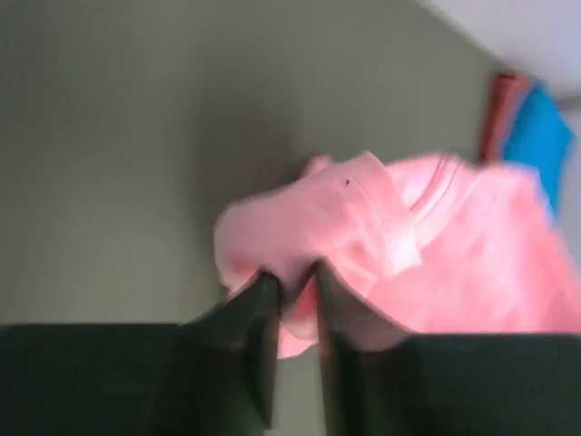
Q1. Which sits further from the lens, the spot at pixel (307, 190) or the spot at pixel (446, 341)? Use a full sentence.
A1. Comparing the spot at pixel (307, 190) and the spot at pixel (446, 341), the more distant object is the spot at pixel (307, 190).

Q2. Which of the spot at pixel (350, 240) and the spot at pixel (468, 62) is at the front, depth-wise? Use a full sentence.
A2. Depth-wise, of the spot at pixel (350, 240) and the spot at pixel (468, 62), the nearer is the spot at pixel (350, 240).

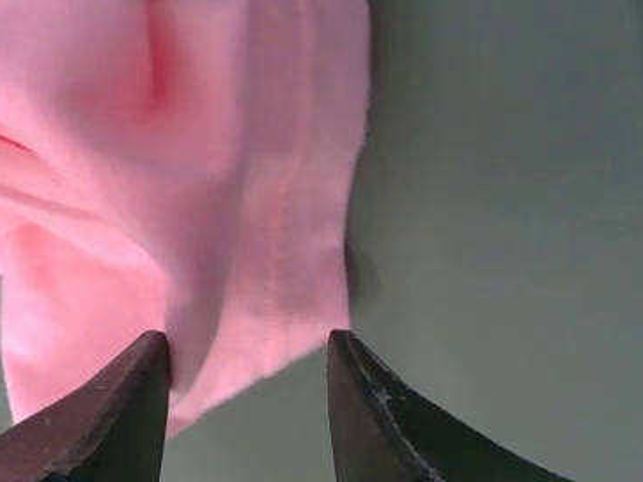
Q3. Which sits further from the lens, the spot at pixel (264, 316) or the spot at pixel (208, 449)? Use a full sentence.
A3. Comparing the spot at pixel (264, 316) and the spot at pixel (208, 449), the more distant object is the spot at pixel (208, 449).

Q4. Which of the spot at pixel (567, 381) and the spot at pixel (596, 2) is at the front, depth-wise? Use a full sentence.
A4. Depth-wise, of the spot at pixel (567, 381) and the spot at pixel (596, 2), the nearer is the spot at pixel (596, 2).

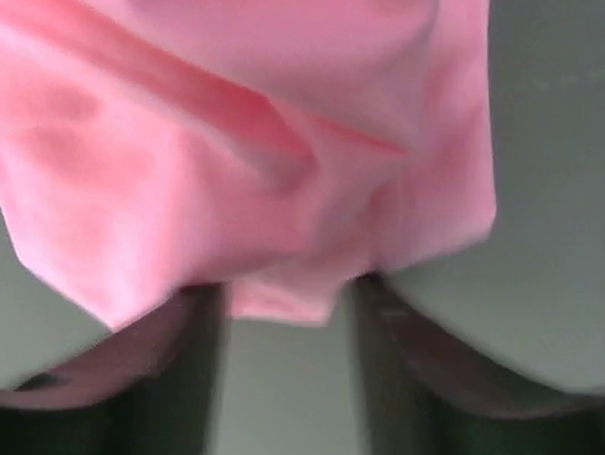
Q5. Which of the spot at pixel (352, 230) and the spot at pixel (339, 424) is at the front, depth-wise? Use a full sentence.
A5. Depth-wise, of the spot at pixel (352, 230) and the spot at pixel (339, 424), the nearer is the spot at pixel (352, 230).

